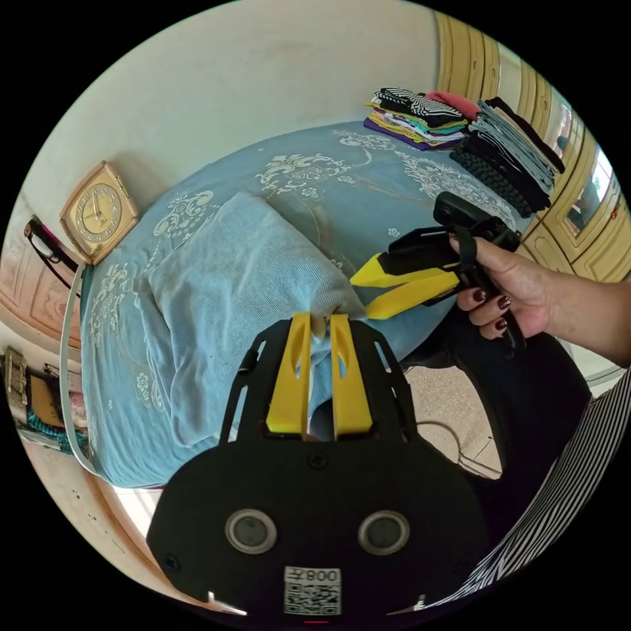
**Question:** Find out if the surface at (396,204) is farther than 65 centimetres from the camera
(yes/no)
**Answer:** no

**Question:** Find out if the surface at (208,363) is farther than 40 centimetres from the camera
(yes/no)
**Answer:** no

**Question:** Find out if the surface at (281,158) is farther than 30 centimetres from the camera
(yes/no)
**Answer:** yes

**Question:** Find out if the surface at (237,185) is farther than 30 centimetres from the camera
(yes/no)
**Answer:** yes

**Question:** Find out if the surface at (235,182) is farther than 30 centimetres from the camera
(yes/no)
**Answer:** yes

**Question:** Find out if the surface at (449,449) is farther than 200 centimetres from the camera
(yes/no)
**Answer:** no

